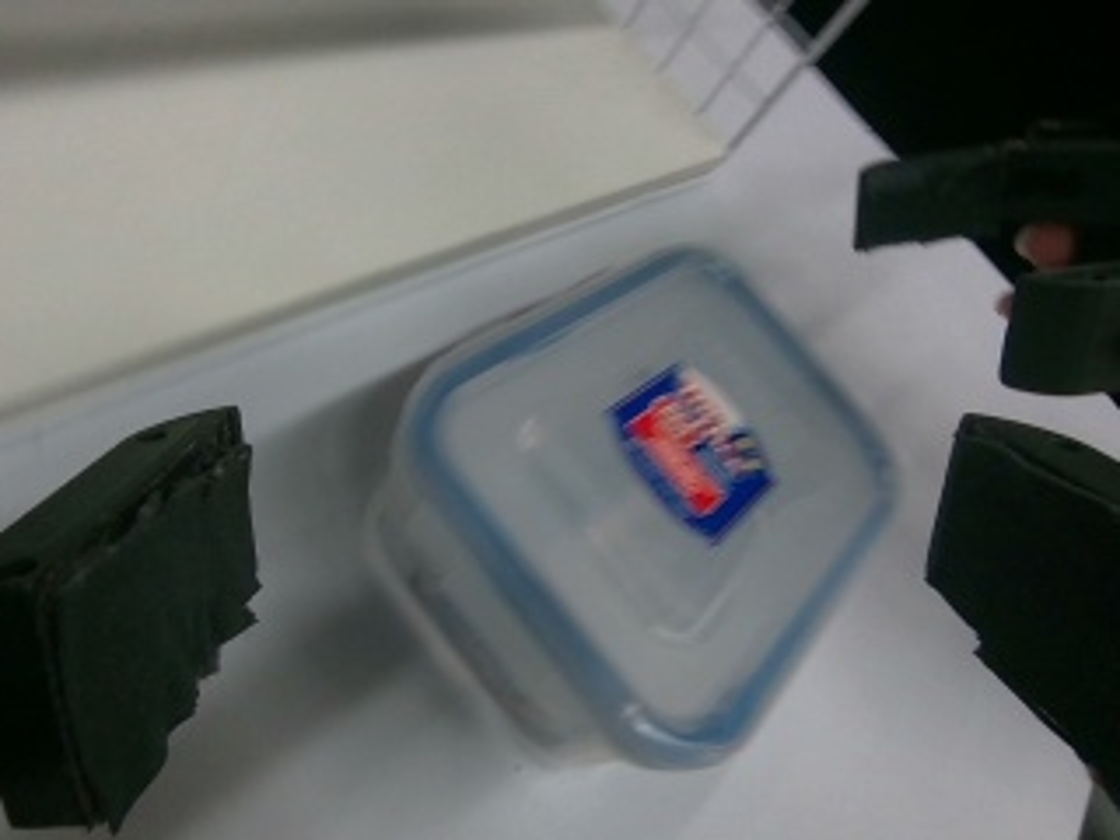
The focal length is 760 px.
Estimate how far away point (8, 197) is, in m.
0.165
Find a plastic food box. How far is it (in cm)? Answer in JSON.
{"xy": [631, 502], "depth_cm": 15.5}
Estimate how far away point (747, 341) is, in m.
0.200
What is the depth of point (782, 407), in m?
0.192
